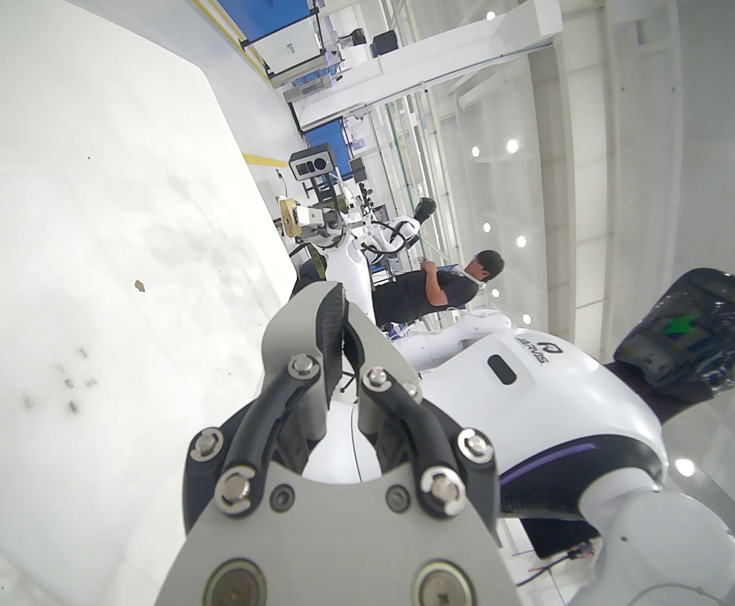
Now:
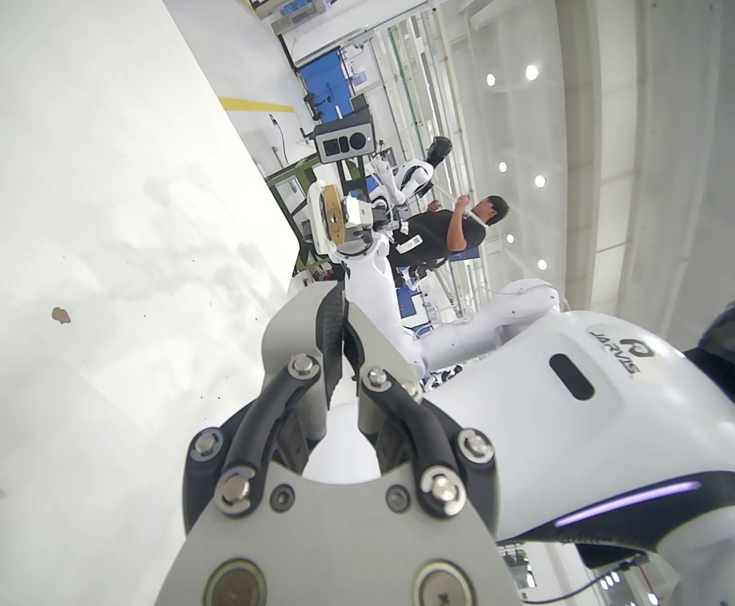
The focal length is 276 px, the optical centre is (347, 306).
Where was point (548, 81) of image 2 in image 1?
[527, 154]
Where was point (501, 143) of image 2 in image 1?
[484, 206]
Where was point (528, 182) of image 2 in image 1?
[510, 242]
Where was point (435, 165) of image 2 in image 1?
[421, 221]
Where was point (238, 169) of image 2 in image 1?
[253, 209]
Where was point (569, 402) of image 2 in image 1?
[499, 387]
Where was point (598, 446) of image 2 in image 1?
[517, 416]
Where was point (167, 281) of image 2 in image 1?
[199, 280]
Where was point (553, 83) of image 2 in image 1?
[531, 156]
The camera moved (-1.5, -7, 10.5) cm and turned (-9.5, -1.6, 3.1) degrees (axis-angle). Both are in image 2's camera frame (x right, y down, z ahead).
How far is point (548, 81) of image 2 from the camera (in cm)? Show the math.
Same point in image 1: (527, 154)
Lens distortion: too large to triangulate
Depth ≈ 332.6 cm
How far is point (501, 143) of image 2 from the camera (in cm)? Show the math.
Same point in image 1: (484, 206)
Lens distortion: small
Without the rotation = (484, 206) rotated by (9.5, 1.6, -3.1) degrees = (498, 140)
Shift in x = 498 - 501 = -3 px, too small to triangulate
Depth ≈ 461.2 cm
